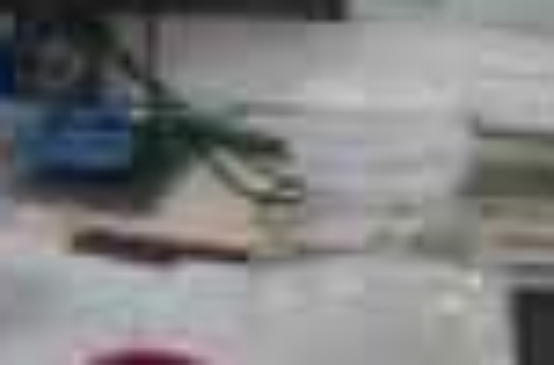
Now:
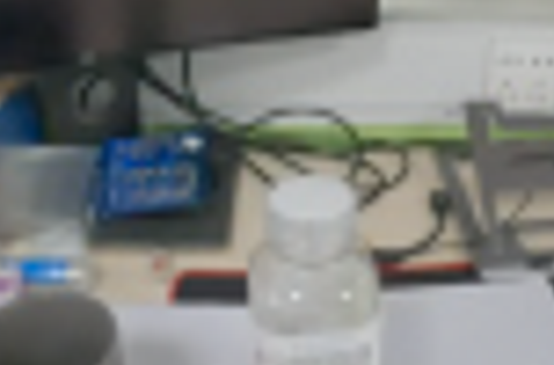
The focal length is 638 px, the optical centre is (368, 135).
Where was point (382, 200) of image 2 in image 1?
hidden
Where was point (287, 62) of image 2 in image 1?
[258, 54]
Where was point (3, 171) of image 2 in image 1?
out of view
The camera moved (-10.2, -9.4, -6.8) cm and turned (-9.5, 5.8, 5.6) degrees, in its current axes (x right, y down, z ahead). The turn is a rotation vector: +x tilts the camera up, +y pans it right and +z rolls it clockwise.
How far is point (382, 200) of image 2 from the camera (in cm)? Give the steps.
Match in image 1: hidden, so can't triangulate
Estimated depth ≈ 63.2 cm
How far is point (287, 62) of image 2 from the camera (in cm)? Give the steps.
Match in image 1: (258, 54)
Lens distortion: small
Corrected for the turn = (258, 54) rotated by (9.5, -5.8, -5.6) degrees = (172, -45)
Shift in x = 172 - 287 = -115 px
Pixels from centre = 172 - 368 = -196 px
Depth = (focal length × move right - pixels from centre × move ahead) / shift = (638 × (-10.2) - (-196) × (-6.8)) / (-115) = (-6507.6 - 1332.8) / (-115) = -7840.4 / (-115) = 68.2 cm
